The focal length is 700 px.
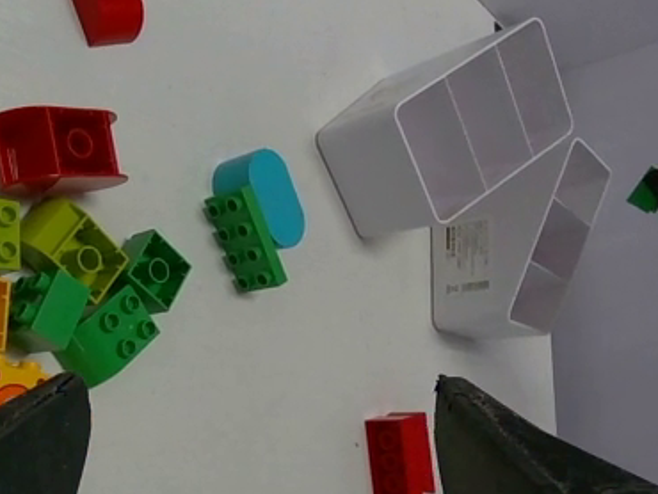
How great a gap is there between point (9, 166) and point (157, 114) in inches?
4.77

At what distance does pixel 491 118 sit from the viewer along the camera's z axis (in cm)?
56.1

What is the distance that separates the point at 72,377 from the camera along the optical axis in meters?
0.138

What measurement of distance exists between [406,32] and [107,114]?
409 mm

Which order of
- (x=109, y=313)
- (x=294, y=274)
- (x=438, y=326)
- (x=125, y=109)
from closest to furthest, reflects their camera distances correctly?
(x=109, y=313) → (x=125, y=109) → (x=294, y=274) → (x=438, y=326)

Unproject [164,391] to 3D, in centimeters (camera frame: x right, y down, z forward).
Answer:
(-9.1, 8.1, 37.8)

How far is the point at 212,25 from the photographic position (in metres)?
0.462

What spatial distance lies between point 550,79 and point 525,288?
7.55 inches

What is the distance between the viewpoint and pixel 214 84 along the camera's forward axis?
45.3 centimetres

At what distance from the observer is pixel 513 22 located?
87.1cm

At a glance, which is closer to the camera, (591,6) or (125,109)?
(125,109)

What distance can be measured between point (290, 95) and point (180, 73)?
106 millimetres

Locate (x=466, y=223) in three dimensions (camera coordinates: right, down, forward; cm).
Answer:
(12.1, -2.0, 63.0)

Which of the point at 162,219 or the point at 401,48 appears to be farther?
the point at 401,48

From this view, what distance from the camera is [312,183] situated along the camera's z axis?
520 millimetres

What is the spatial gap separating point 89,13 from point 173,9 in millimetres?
75

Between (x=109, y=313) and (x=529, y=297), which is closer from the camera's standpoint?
(x=109, y=313)

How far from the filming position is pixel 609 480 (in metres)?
0.089

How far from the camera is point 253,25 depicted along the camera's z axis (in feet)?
1.624

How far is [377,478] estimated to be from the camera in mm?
515

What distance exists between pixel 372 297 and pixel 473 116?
0.163m

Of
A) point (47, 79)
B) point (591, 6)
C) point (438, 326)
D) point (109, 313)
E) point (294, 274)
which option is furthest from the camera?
point (591, 6)

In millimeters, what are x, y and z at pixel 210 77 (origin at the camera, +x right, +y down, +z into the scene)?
(-76, -108, 453)
